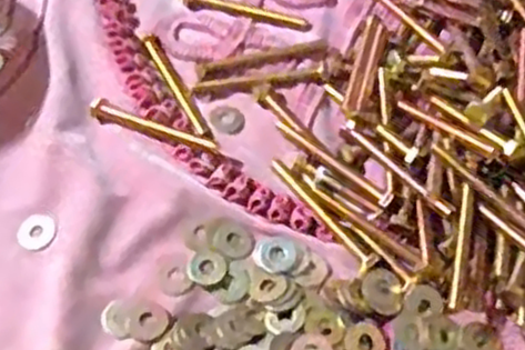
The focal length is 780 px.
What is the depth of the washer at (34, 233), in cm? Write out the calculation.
Endpoints: (16, 233), (57, 233)
Actual span ≈ 2.7 cm
Span in pixels = 57 - 16 = 41 px
Distance = focal length * actual span / span in pixels = 780 * 2.7 / 41 = 51.4 cm
